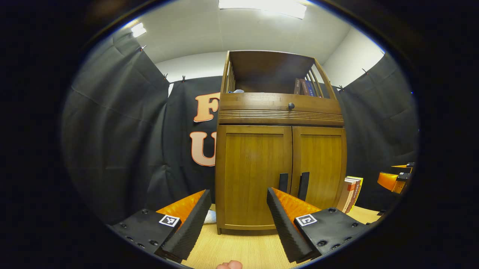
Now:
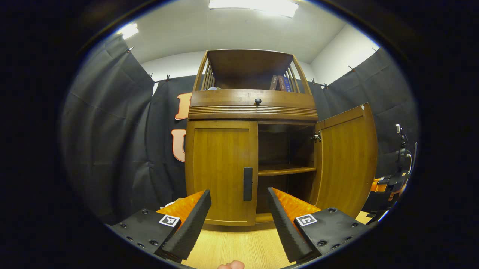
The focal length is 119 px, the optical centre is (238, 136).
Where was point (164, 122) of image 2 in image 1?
[182, 124]
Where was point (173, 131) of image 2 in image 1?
[191, 134]
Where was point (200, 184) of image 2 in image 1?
[232, 190]
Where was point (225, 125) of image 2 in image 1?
[260, 130]
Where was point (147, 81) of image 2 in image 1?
[162, 81]
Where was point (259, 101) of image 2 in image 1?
[291, 105]
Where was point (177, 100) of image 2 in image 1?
[195, 102]
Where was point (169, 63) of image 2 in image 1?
[183, 63]
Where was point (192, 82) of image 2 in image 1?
[210, 83]
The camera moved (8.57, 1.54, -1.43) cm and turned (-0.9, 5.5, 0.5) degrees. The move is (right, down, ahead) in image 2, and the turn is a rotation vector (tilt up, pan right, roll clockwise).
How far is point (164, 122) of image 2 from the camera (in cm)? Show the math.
Same point in image 1: (182, 124)
Lens distortion: too large to triangulate
Depth by eye ≈ 94.1 cm
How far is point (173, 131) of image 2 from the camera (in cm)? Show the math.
Same point in image 1: (191, 134)
Lens distortion: too large to triangulate
Depth by eye ≈ 91.6 cm
